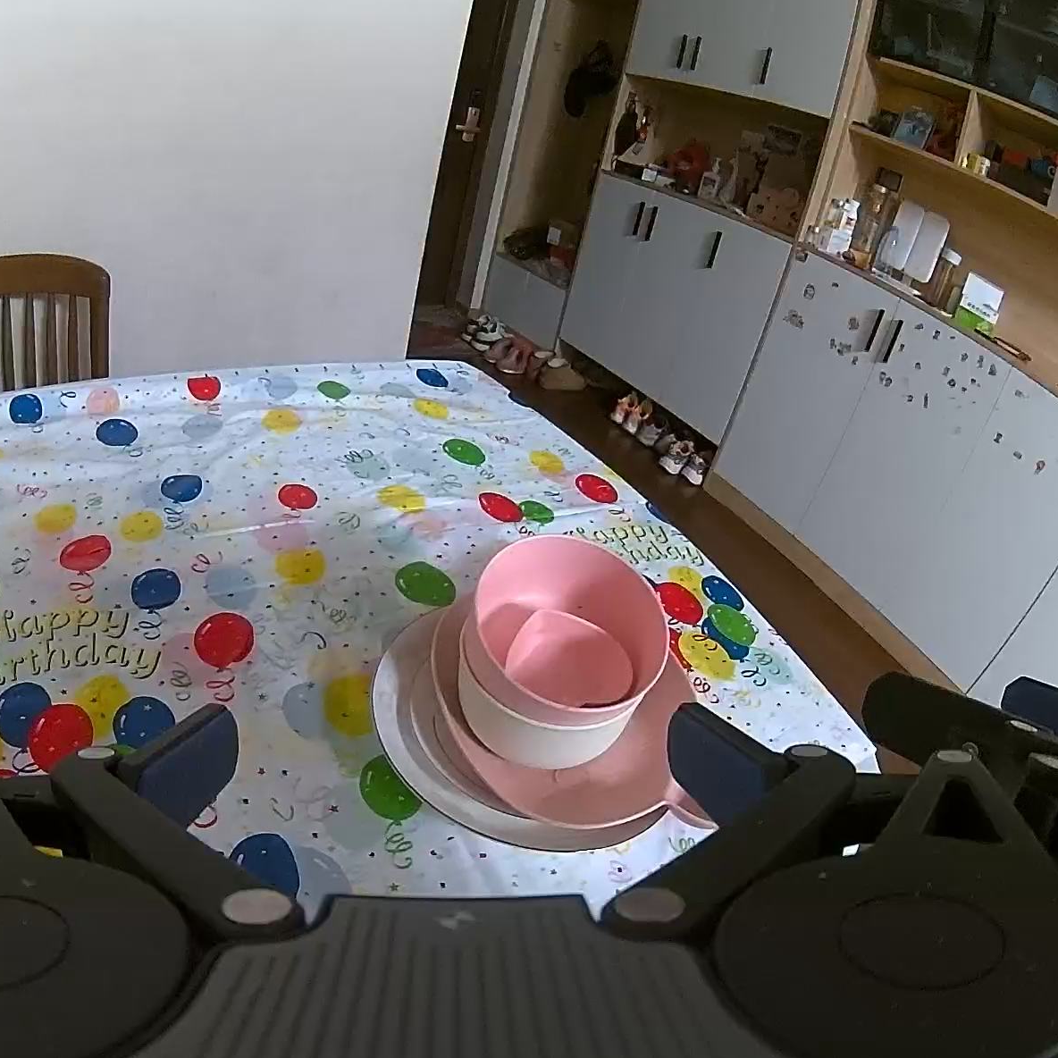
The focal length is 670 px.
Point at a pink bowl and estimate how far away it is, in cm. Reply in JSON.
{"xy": [569, 620], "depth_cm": 39.4}
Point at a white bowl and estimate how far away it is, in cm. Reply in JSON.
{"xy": [552, 744], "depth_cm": 35.3}
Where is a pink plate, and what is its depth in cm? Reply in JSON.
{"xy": [577, 789], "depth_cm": 36.7}
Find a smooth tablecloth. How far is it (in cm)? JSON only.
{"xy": [40, 643], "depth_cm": 40.1}
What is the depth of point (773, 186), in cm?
204.8
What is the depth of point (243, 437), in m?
0.659
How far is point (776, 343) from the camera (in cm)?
199.9
